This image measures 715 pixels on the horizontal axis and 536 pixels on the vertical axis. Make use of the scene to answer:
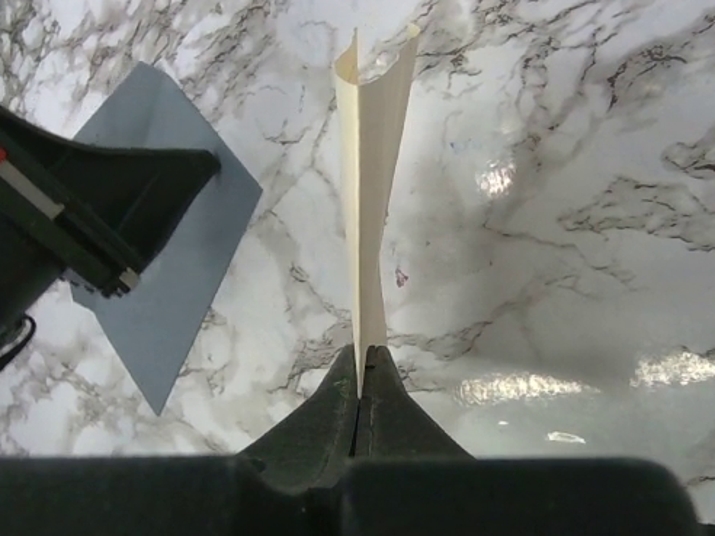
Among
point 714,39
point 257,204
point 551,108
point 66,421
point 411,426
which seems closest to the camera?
point 411,426

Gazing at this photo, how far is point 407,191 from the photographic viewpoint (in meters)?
0.251

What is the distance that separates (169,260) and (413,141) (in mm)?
212

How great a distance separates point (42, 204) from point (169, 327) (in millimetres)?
171

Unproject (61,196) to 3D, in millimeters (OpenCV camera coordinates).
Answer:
(-127, -30, 252)

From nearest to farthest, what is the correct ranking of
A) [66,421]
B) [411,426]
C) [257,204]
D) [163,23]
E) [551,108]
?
[411,426] → [551,108] → [257,204] → [163,23] → [66,421]

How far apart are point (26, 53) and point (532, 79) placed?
450 millimetres

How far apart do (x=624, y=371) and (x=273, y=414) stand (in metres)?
0.208

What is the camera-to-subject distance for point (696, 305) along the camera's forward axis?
0.181m

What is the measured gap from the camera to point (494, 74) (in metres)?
0.217

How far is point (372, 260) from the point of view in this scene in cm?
14.8

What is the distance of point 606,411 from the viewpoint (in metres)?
0.206

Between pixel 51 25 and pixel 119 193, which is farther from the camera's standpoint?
pixel 51 25

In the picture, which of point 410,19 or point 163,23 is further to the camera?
point 163,23

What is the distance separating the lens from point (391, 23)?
245 mm

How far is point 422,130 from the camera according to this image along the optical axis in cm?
24.2

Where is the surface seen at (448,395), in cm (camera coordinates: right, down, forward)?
(4.1, 5.7, 25.3)

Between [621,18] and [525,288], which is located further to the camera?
[525,288]

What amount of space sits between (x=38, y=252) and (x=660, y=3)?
0.846 ft

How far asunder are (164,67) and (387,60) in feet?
0.576

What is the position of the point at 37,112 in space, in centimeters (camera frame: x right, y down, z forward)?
(-26.6, -12.9, 49.0)

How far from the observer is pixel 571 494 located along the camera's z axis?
3.2cm

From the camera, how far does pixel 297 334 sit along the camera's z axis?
1.031 ft
